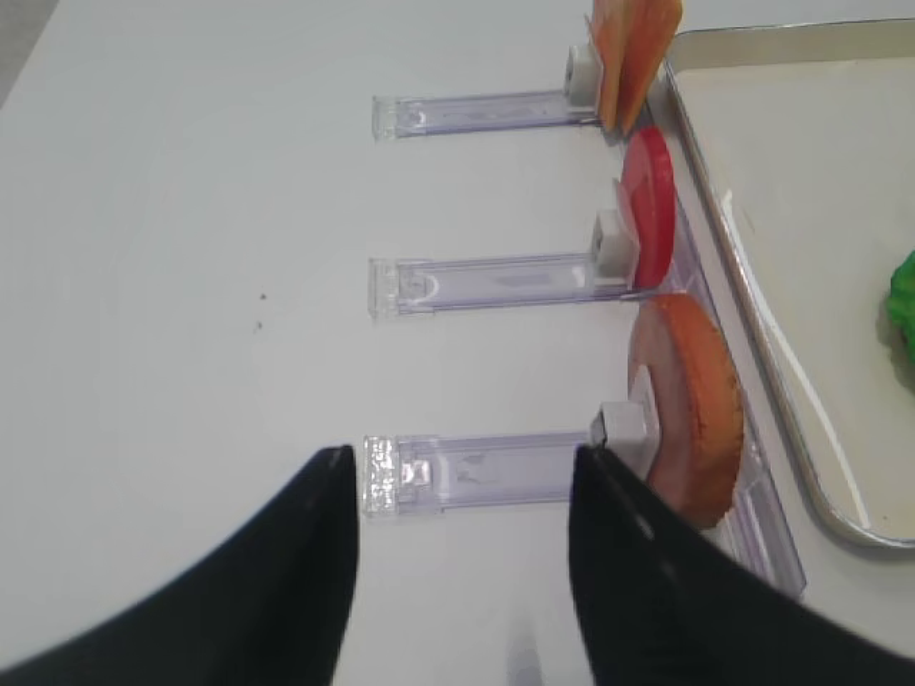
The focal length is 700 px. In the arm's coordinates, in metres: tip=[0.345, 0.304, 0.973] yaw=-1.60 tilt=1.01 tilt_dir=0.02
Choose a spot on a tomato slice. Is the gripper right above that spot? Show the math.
Tomato slice: pixel (649, 189)
Spot straight below the gripper: (500, 679)
Offset right in the picture ≈ 0.084 m
Offset up in the picture ≈ 0.200 m
Picture right, in the arm's axes = (cos(yaw), sin(yaw)) = (cos(-1.60), sin(-1.60)) = (-0.029, -1.000)
Picture up, in the arm's axes = (-sin(yaw), cos(yaw)) = (1.000, -0.029)
Move = offset right × picture right + offset up × picture up = 0.084 × (-0.029, -1.000) + 0.200 × (1.000, -0.029) = (0.198, -0.090) m
Goal = tip + move = (0.345, 0.304) + (0.198, -0.090) = (0.543, 0.214) m
Length of the move = √(0.198² + (-0.090)²) = 0.217 m
Lined up (within 0.02 m)? 0.217 ≥ 0.02, so no
